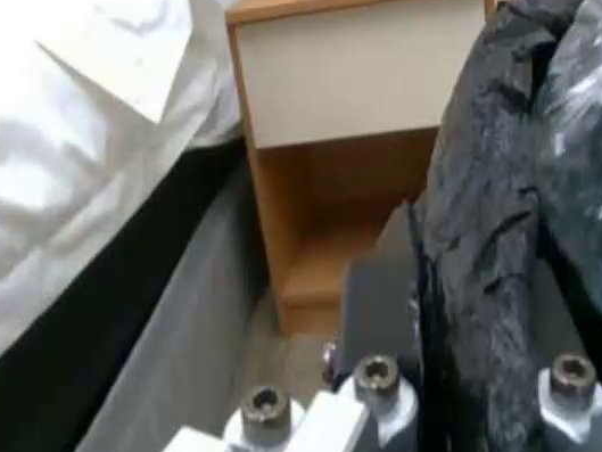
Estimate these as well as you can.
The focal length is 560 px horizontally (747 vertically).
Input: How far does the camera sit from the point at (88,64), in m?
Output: roughly 0.540 m
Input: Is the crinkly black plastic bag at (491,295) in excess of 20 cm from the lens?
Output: no
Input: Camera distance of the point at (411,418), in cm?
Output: roughly 8.7 cm
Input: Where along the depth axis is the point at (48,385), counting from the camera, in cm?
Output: roughly 57.9 cm
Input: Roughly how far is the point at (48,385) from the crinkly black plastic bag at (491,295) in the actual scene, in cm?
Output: roughly 56.6 cm
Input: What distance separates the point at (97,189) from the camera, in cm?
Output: roughly 57.8 cm
